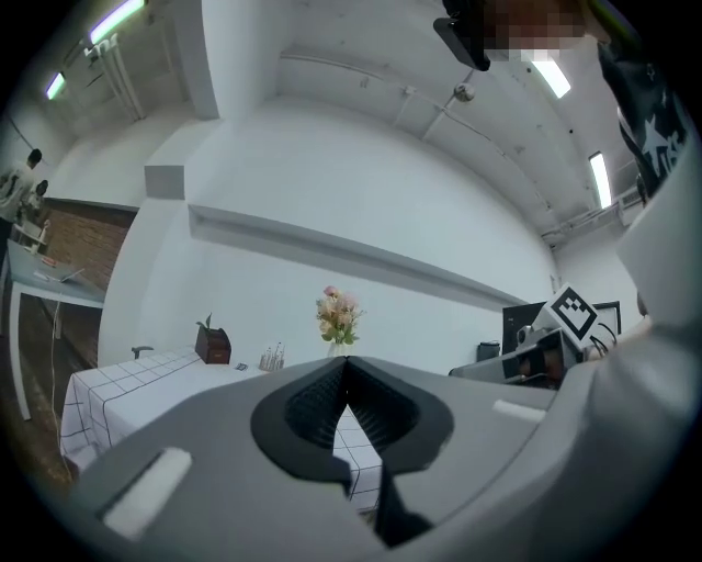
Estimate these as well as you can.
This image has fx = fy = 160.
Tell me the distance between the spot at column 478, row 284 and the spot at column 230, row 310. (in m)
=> Estimated: 1.792 m.
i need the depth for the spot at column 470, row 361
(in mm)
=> It's about 1119 mm away.
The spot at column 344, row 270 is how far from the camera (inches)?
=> About 40.4 in.
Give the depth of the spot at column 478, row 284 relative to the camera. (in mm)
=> Its depth is about 1181 mm.
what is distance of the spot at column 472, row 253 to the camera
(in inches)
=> Roughly 46.9 in.
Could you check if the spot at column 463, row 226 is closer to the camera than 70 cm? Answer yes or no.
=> No
